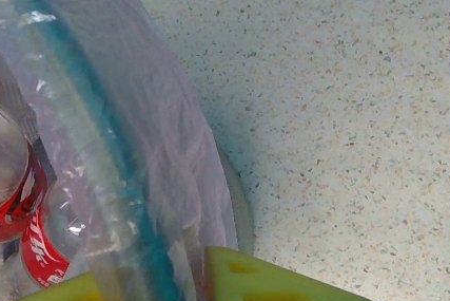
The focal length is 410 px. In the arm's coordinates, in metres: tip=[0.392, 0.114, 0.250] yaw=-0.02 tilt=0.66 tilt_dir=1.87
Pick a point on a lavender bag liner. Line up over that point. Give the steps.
Lavender bag liner: pixel (158, 121)
Going straight down, the gripper lands at: (259, 207)
Error right in the image: about 0.000 m
Error up in the image: about 0.030 m
Image right, in the arm's axes = (cos(yaw), sin(yaw)) = (cos(-0.02), sin(-0.02)) = (1.000, -0.020)
Image up, in the arm's axes = (-sin(yaw), cos(yaw)) = (0.020, 1.000)
Move = error right * image right + error up * image up = 0.000 * (1.000, -0.020) + 0.030 * (0.020, 1.000) = (0.001, 0.030) m
Target = tip + move = (0.392, 0.114) + (0.001, 0.030) = (0.393, 0.144) m
Distance to move = sqrt(0.001^2 + 0.030^2) = 0.030 m
Lined up already (within 0.02 m)? 0.030 >= 0.02, so no
